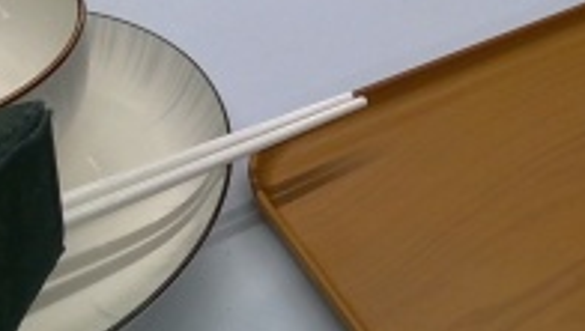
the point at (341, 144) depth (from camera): 0.277 m.
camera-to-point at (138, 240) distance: 0.232 m.
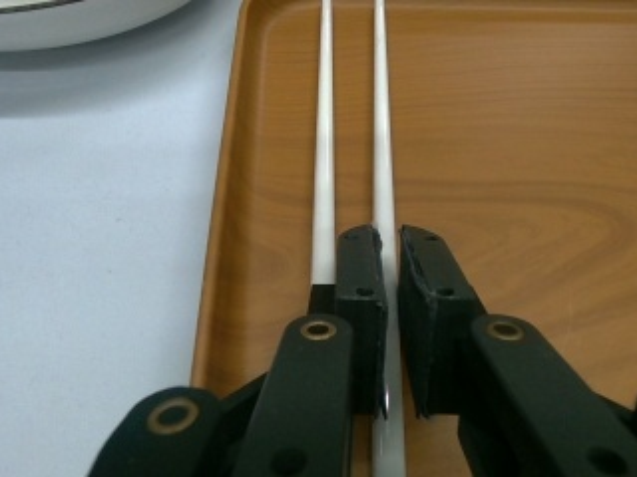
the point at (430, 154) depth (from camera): 0.141 m.
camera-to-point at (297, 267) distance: 0.119 m.
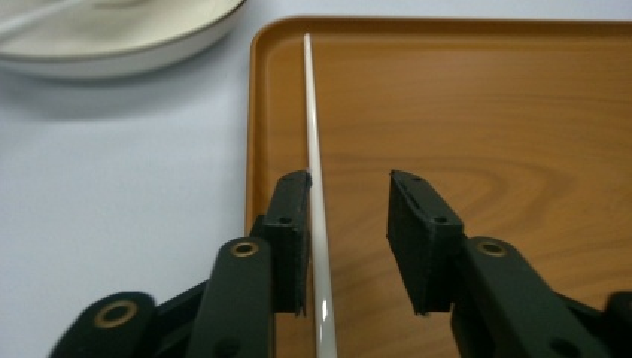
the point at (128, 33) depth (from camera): 0.194 m.
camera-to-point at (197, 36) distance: 0.163 m.
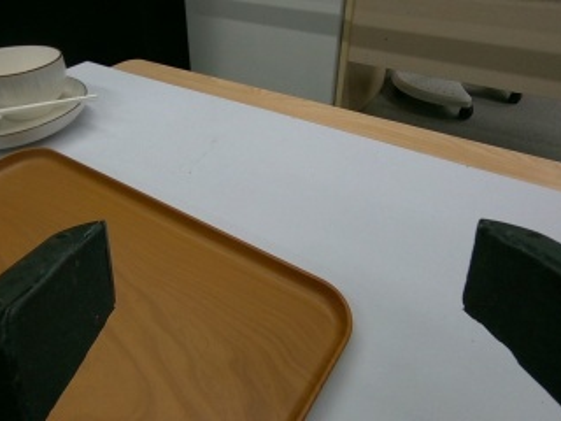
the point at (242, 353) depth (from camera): 0.226 m.
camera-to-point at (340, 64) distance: 1.425 m.
